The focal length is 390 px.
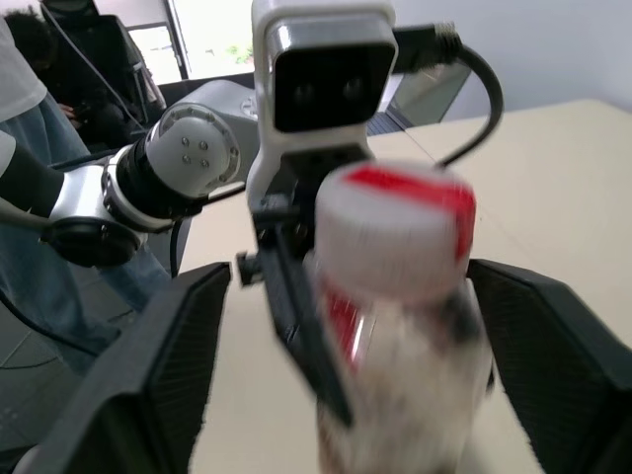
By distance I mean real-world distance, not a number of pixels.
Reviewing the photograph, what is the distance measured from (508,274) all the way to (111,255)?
0.294 meters

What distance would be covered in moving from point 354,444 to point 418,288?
0.180ft

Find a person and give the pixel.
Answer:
(30, 148)

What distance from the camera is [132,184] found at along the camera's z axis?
27.2 cm

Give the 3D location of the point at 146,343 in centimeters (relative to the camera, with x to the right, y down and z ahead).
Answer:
(-2.7, 1.7, 6.4)

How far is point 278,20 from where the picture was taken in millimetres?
124

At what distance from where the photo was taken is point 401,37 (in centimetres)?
14.0

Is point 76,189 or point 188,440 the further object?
point 76,189

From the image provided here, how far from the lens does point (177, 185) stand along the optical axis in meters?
0.264

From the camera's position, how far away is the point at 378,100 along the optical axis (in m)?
0.147

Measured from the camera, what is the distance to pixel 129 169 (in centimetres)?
26.9

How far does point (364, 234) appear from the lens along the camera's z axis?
9.1 centimetres

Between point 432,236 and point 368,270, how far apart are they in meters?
0.017

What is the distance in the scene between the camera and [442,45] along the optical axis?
0.484 ft

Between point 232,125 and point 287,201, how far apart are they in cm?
10.0

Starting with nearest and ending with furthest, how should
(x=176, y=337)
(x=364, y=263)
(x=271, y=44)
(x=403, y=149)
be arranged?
(x=176, y=337) → (x=364, y=263) → (x=271, y=44) → (x=403, y=149)

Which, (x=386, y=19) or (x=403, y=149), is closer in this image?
(x=386, y=19)

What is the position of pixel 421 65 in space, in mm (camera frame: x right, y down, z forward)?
(42, -66, 150)
